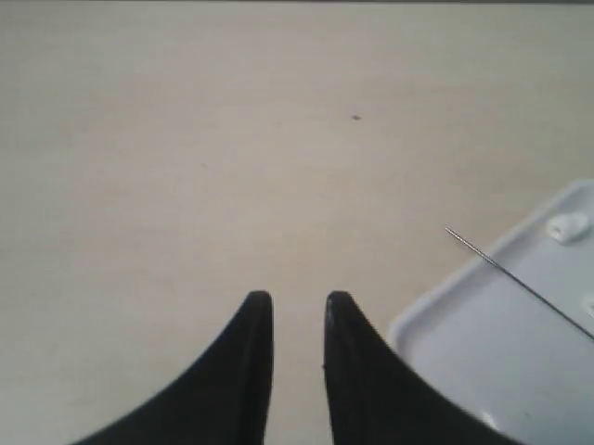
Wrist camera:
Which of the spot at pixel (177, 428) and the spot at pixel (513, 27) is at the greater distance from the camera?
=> the spot at pixel (513, 27)
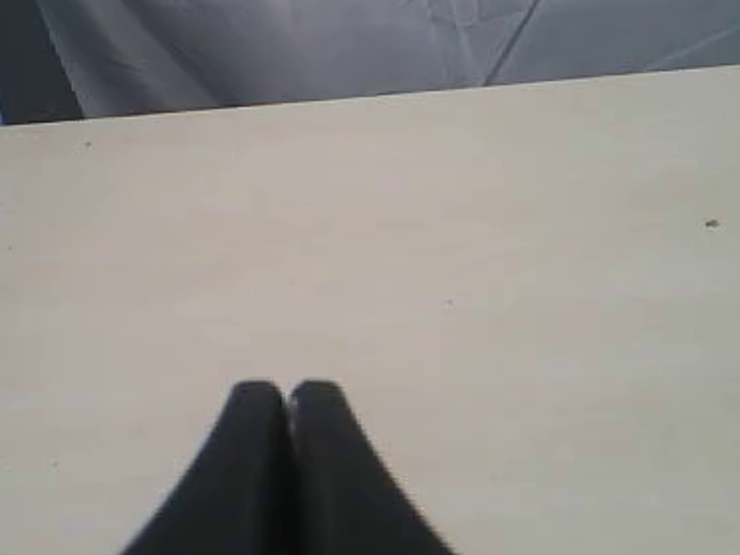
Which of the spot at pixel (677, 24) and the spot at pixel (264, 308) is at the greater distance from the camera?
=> the spot at pixel (677, 24)
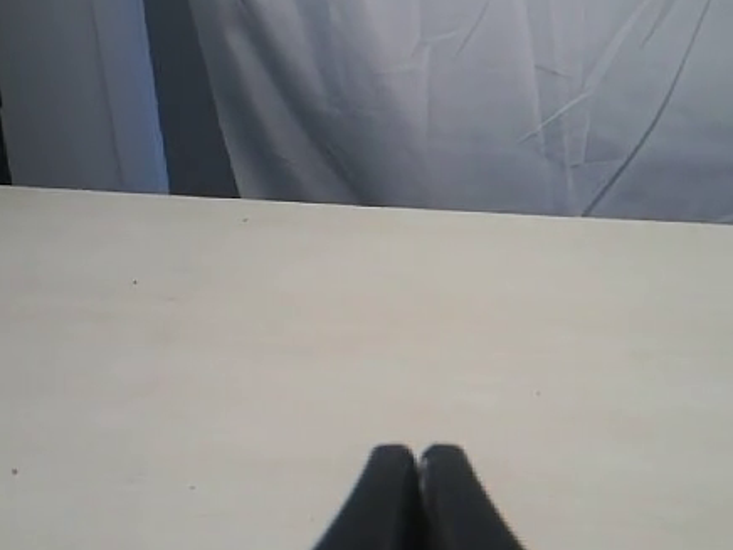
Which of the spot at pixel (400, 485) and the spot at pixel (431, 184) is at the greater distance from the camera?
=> the spot at pixel (431, 184)
